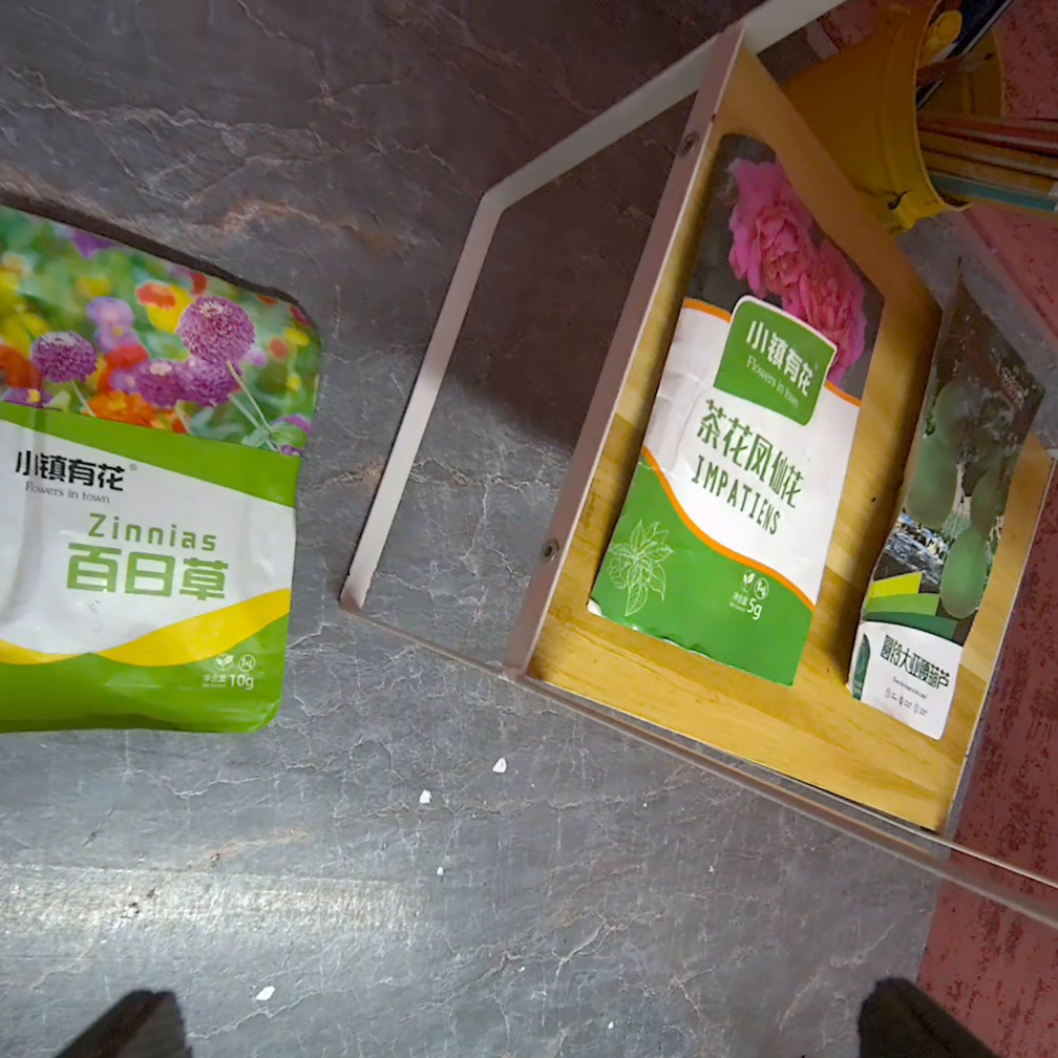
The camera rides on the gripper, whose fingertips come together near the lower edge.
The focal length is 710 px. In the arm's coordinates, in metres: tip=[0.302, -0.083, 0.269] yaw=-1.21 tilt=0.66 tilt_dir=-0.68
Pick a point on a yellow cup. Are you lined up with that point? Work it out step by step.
Yellow cup: pixel (904, 112)
Where the gripper would land, going straight down: (189, 664)
Error right in the picture ≈ 0.322 m
Error up in the picture ≈ 0.241 m
Picture right, in the arm's axes = (cos(yaw), sin(yaw)) = (cos(-1.21), sin(-1.21)) = (0.353, -0.936)
Picture up, in the arm's axes = (-sin(yaw), cos(yaw)) = (0.936, 0.353)
Move = error right × picture right + error up × picture up = 0.322 × (0.353, -0.936) + 0.241 × (0.936, 0.353) = (0.339, -0.216) m
Goal = tip + move = (0.302, -0.083) + (0.339, -0.216) = (0.641, -0.299) m
Distance to move = √(0.339² + (-0.216)²) = 0.402 m
Lined up (within 0.02 m)? 0.402 ≥ 0.02, so no
